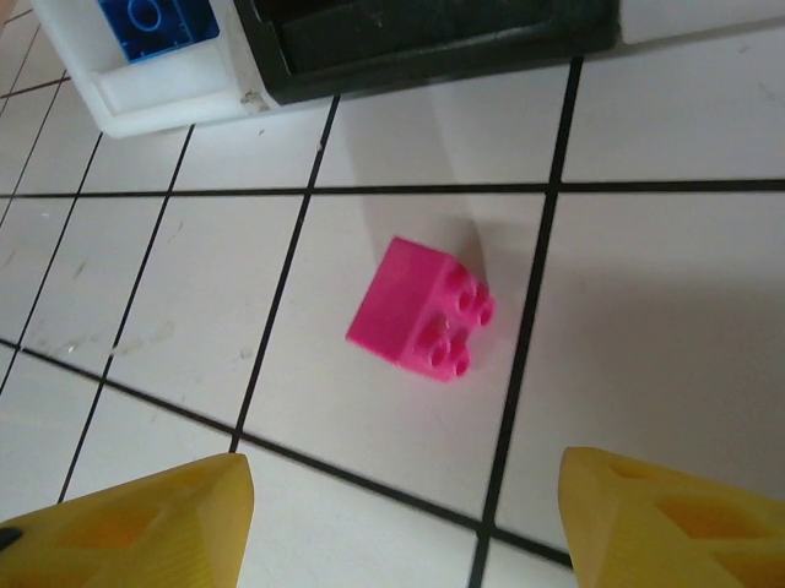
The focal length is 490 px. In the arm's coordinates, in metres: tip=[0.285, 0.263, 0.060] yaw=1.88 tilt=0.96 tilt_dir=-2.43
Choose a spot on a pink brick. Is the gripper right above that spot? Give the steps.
Pink brick: at (423, 305)
Where the gripper would land: (489, 482)
Gap right in the picture ≈ -0.001 m
Gap up in the picture ≈ 0.041 m
Picture right, in the arm's axes = (cos(yaw), sin(yaw)) = (cos(1.88), sin(1.88)) = (-0.304, 0.953)
Picture up, in the arm's axes = (-sin(yaw), cos(yaw)) = (-0.953, -0.304)
Move = gap right * picture right + gap up * picture up = -0.001 * (-0.304, 0.953) + 0.041 * (-0.953, -0.304) = (-0.039, -0.013) m
New position = tip + move = (0.285, 0.263) + (-0.039, -0.013) = (0.246, 0.250) m
Length of the move = sqrt((-0.039)^2 + (-0.013)^2) = 0.041 m
Lined up (within 0.02 m)? 0.041 >= 0.02, so no
